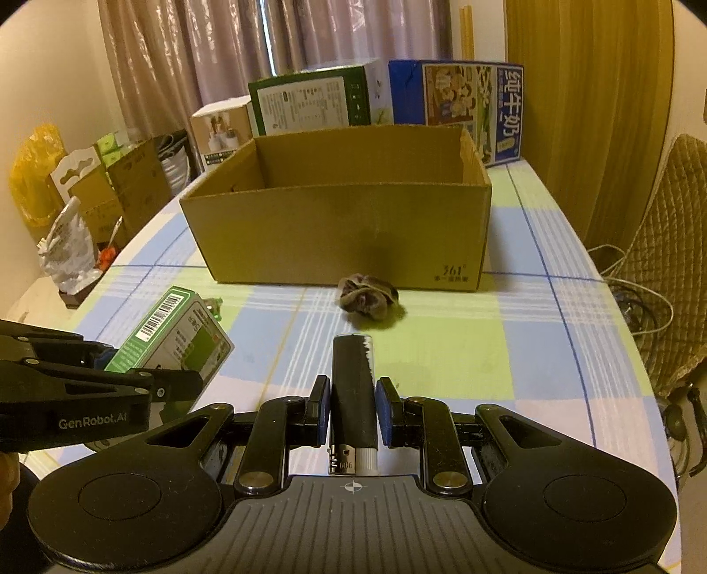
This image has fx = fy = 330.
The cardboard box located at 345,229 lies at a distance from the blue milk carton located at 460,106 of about thirty-seven centimetres.
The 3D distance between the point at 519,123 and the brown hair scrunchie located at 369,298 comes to fifty-seven centimetres.
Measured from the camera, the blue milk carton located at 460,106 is forty-eight centimetres away.
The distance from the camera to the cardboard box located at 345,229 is thirty-two centimetres.
